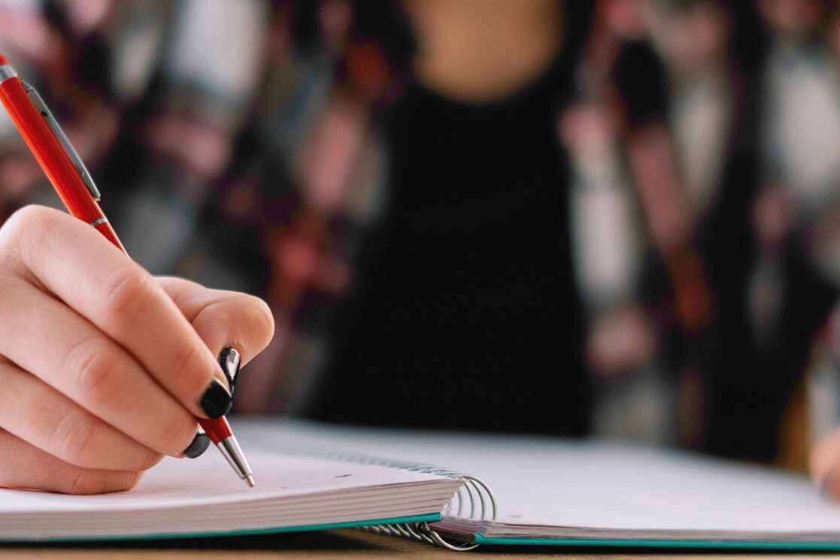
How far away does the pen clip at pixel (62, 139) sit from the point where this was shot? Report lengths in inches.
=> 10.5 in
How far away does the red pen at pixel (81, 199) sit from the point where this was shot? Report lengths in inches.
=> 10.5 in
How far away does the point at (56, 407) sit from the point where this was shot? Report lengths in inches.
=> 9.8 in
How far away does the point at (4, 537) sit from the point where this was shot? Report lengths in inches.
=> 9.1 in
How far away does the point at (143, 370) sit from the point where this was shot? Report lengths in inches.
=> 9.6 in
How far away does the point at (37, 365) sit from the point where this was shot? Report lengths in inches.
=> 9.8 in
